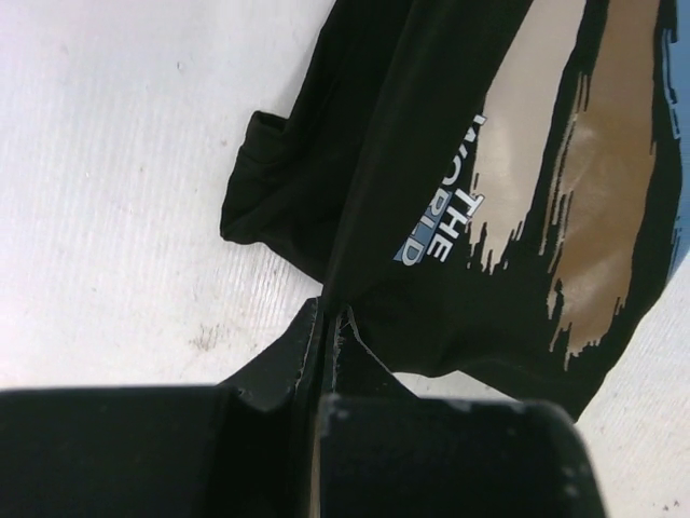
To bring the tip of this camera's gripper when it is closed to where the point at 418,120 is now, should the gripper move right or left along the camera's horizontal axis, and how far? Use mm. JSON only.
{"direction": "right", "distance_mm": 38}

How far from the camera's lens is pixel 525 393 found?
239 millimetres

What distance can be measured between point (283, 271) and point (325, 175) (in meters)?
0.058

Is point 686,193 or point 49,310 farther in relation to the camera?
point 49,310

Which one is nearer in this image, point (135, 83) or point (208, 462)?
point (208, 462)

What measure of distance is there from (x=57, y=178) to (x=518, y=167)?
226mm

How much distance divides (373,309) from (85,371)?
0.559ft

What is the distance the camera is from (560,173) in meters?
0.200

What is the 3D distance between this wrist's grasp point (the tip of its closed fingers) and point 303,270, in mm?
78

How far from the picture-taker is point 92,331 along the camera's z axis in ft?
0.771

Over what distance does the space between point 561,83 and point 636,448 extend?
234 mm

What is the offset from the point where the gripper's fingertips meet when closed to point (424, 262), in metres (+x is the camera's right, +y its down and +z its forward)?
(0.046, -0.018, 0.063)

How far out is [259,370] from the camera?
86mm

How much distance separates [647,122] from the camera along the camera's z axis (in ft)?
0.635

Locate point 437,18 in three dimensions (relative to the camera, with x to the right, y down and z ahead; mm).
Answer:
(39, -102, 175)

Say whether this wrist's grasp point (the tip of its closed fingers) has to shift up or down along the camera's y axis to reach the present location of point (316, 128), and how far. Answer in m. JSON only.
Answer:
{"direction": "up", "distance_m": 0.081}

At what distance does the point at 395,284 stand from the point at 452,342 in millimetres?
45

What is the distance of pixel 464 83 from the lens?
18.3 centimetres

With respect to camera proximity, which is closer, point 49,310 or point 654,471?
point 49,310

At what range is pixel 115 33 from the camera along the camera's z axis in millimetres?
194

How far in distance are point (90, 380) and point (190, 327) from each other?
70 millimetres

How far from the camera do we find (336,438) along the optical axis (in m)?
0.032

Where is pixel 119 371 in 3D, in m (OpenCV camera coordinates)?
(-0.129, 0.062, 0.243)

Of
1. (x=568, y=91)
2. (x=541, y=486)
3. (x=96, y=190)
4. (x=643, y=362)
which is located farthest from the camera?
(x=643, y=362)

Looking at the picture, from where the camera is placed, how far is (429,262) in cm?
21.3

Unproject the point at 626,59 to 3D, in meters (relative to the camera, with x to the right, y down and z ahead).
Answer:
(0.126, -0.090, 0.186)

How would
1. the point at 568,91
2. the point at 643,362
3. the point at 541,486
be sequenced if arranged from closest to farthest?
the point at 541,486 < the point at 568,91 < the point at 643,362
